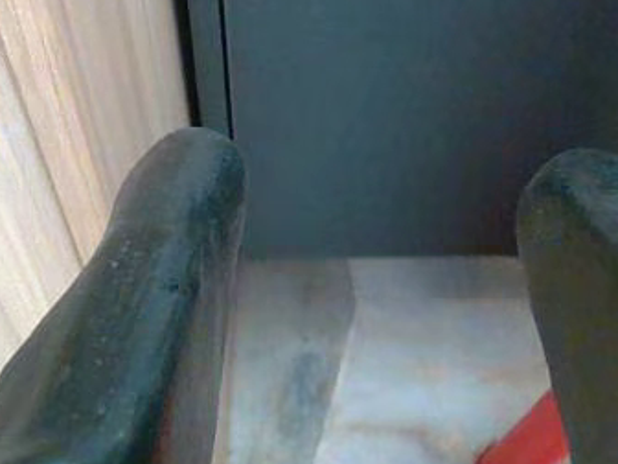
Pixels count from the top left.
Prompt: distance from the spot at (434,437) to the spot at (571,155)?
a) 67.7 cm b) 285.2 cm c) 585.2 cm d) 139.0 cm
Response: a

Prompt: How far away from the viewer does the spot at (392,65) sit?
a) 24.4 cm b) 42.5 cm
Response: b

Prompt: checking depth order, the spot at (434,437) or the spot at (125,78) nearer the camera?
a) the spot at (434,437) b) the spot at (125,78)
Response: b

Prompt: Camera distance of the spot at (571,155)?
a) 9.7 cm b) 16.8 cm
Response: a

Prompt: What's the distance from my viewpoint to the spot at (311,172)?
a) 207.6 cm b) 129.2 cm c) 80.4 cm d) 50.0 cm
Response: d

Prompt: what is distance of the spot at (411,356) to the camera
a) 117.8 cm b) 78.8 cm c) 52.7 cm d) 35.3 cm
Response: b

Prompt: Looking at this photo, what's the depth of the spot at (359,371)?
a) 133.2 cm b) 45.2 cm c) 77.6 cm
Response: c

